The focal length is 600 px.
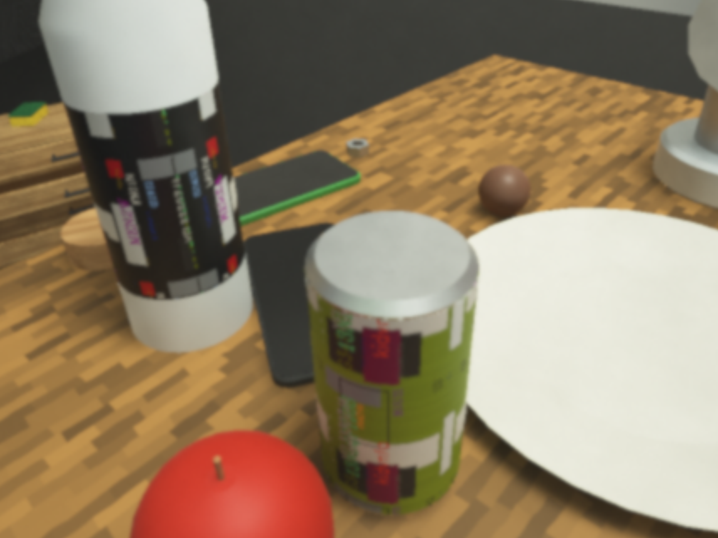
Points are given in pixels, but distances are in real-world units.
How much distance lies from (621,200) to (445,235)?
313 millimetres

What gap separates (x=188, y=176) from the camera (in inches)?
11.84

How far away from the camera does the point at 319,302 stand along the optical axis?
217mm

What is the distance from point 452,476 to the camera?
0.278m

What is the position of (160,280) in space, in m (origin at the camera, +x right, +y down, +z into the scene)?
(-0.108, 0.006, 0.329)

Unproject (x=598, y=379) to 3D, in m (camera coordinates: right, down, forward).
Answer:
(0.129, 0.059, 0.331)

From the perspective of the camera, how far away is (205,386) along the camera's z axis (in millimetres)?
340

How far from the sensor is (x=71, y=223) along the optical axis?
1.438ft

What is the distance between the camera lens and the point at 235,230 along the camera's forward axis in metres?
0.347

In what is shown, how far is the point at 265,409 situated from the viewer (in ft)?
1.069

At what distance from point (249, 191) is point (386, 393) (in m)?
0.310

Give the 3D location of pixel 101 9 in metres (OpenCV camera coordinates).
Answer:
(-0.109, -0.110, 0.248)

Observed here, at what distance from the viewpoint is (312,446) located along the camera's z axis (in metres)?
0.307

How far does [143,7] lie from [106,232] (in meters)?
0.124

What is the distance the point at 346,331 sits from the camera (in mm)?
214
